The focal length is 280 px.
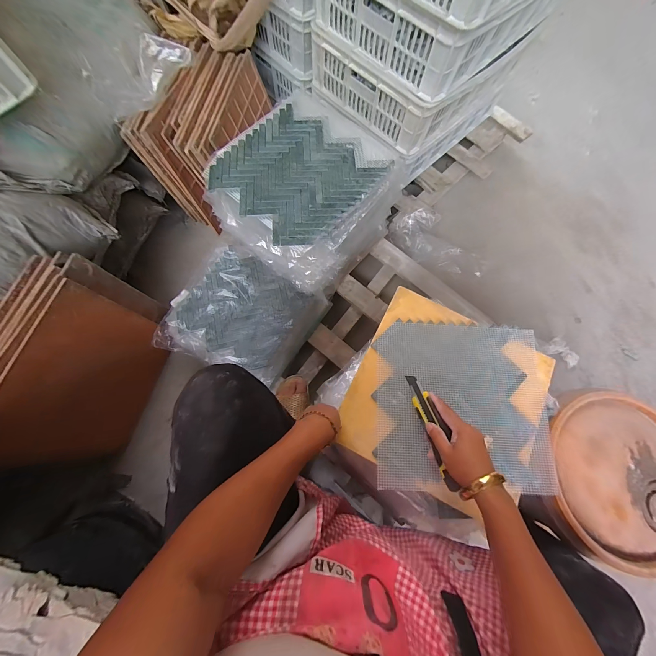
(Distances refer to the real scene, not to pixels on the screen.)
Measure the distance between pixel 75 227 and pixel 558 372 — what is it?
1284mm

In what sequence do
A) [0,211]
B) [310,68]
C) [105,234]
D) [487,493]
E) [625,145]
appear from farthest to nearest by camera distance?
[625,145] → [310,68] → [105,234] → [0,211] → [487,493]

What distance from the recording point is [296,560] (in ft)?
1.112

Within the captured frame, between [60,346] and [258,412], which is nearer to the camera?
[258,412]

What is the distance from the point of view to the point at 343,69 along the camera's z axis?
2.381 feet

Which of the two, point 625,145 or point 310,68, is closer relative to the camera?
point 310,68

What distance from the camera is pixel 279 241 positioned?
540 millimetres

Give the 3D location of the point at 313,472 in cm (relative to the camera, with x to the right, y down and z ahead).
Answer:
(-3.8, 37.1, 72.7)

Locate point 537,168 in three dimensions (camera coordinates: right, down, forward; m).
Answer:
(0.752, -0.573, 1.017)

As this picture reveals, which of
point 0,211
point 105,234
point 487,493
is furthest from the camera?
point 105,234

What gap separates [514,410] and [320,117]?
2.270ft

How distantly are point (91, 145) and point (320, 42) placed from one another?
587 mm

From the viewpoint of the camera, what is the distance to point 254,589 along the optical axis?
0.304 meters

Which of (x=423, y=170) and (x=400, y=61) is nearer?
(x=400, y=61)

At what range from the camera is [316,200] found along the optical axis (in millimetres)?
560

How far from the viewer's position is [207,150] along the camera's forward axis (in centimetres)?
65.0

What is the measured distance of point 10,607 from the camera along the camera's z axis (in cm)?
28.9

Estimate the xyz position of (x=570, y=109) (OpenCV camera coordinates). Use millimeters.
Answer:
(972, -874, 1136)

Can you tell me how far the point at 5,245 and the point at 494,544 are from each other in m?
0.847

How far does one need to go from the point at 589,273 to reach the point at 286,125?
104.4cm

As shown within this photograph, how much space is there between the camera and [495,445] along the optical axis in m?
0.471

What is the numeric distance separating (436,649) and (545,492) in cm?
28.3

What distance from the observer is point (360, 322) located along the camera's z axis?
835mm
